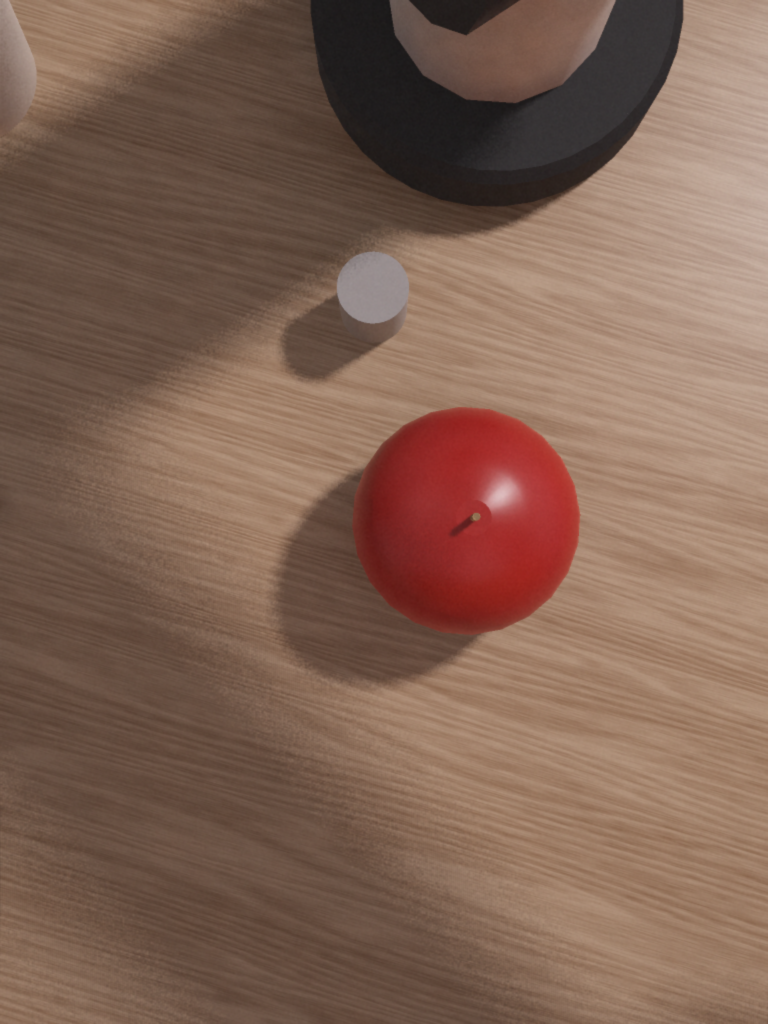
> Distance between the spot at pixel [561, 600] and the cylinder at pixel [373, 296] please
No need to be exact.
About 143mm apart.
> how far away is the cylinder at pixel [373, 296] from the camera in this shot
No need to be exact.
Maybe 412mm.
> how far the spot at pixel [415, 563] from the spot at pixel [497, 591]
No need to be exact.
My estimate is 30mm.
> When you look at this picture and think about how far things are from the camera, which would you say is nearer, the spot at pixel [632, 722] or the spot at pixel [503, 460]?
The spot at pixel [503, 460] is nearer.
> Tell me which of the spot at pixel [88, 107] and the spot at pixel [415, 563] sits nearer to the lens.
Looks like the spot at pixel [415, 563].
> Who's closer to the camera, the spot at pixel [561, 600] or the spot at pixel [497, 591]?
The spot at pixel [497, 591].
